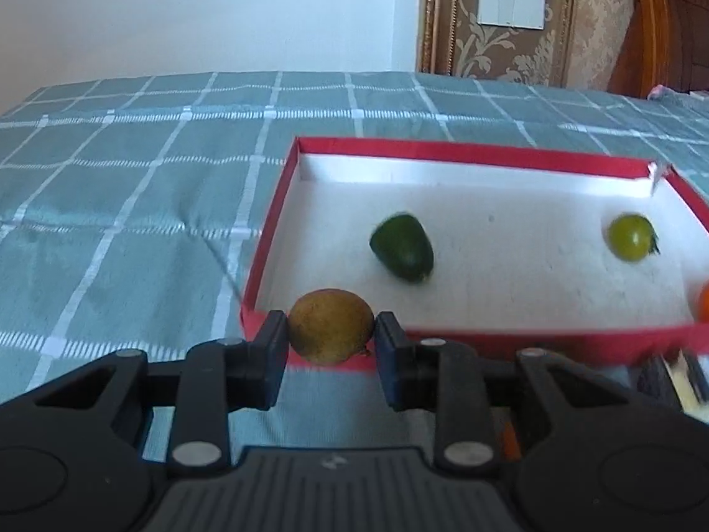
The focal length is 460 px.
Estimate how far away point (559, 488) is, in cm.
4.9
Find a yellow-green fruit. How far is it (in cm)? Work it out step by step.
Pixel: (330, 324)
Opposite edges: (330, 289), (330, 364)
Apparent size = 364 - 289 = 75 px
Physical size ≈ 2.5 cm
Depth = focal length · physical size / apparent size = 460 · 2.5 / 75 = 15.3 cm
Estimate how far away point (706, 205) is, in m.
0.270
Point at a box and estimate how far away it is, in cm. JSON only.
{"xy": [527, 270], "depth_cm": 26.2}
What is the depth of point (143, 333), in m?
0.213
